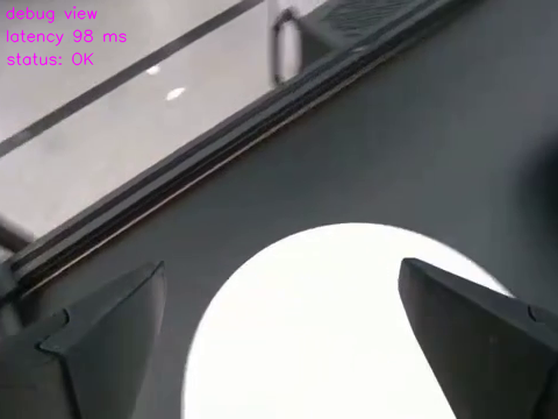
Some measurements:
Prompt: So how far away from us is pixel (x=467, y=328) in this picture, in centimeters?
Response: 8.2 centimetres

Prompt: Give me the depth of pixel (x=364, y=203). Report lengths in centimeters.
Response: 27.4 centimetres

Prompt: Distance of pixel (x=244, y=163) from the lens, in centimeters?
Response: 29.1 centimetres

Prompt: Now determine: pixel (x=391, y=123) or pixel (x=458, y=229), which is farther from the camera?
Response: Pixel (x=391, y=123)

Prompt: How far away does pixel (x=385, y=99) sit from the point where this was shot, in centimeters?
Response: 31.4 centimetres

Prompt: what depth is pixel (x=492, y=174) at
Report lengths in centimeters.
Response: 28.0 centimetres

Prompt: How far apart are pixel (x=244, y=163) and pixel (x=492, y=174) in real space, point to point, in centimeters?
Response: 18.0 centimetres

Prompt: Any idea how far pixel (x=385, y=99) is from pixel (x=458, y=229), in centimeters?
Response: 12.1 centimetres

